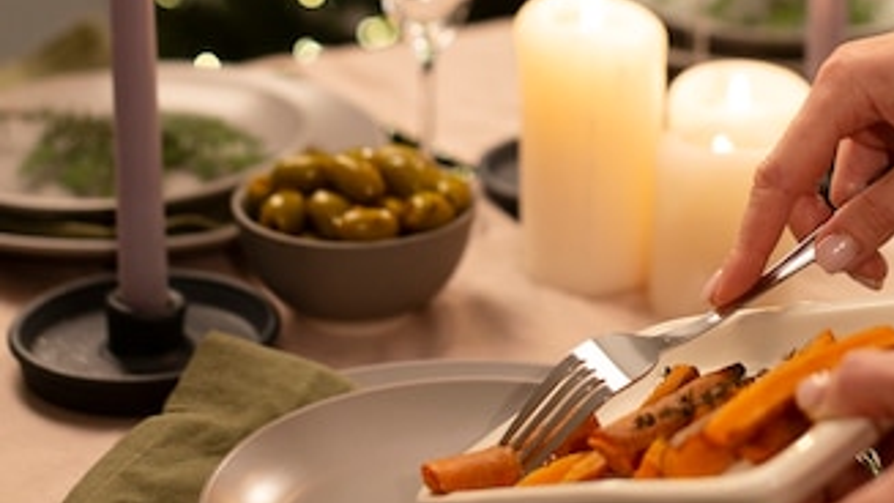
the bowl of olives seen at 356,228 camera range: 1.41 m.
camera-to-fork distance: 1.22 m.
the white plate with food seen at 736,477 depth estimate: 1.08 m.
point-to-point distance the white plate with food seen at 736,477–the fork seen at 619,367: 0.15 m.
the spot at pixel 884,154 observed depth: 1.34 m.
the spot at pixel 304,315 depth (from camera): 1.42 m.
